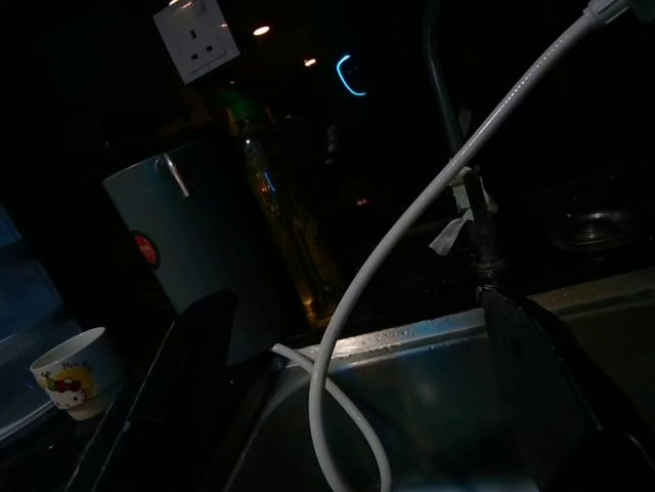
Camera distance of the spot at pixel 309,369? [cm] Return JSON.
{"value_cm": 44.4}
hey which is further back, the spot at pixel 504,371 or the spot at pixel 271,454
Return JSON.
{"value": "spot at pixel 271,454"}
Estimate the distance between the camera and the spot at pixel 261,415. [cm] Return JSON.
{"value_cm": 41.8}
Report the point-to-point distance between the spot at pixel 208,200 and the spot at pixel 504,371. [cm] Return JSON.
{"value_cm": 38.5}
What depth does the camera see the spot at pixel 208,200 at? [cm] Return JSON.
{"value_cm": 43.3}
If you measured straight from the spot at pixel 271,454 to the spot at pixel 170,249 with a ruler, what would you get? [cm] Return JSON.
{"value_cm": 22.8}
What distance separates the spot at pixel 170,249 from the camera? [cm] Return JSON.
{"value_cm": 43.1}
